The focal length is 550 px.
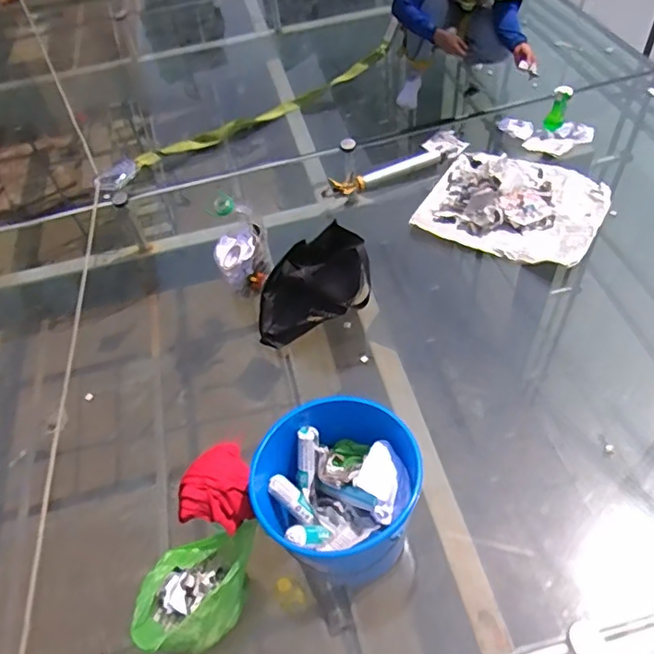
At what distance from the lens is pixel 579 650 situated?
1.231 meters

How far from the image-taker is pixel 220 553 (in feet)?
4.385

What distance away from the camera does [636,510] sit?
55.93 inches

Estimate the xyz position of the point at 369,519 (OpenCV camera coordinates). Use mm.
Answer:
(93, 418, 1199)

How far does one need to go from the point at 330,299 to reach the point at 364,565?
0.853 m

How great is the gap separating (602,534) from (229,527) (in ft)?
3.058

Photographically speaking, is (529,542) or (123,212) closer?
(529,542)

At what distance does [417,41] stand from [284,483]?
2.198 metres

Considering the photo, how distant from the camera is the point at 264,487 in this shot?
124.1 centimetres

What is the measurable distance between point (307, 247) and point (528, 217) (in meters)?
0.905

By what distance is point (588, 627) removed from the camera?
49.62 inches

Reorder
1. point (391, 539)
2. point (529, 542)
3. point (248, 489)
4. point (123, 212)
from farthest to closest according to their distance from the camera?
point (123, 212) → point (529, 542) → point (248, 489) → point (391, 539)

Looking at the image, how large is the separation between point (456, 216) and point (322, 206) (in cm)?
88.0

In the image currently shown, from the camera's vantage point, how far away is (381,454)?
48.86 inches

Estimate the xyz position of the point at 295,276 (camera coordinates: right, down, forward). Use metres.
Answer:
(-0.097, -0.154, 1.684)

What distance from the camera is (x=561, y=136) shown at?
241.3 cm

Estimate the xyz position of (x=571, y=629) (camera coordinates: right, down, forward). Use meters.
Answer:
(0.553, 0.684, 1.249)

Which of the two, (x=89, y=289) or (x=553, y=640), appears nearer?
(x=553, y=640)

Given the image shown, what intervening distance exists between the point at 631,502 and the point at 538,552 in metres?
0.285

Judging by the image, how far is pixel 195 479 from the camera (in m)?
1.266

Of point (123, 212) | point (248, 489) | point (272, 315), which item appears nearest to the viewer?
point (248, 489)

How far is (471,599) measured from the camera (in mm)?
1767

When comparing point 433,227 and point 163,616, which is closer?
point 163,616
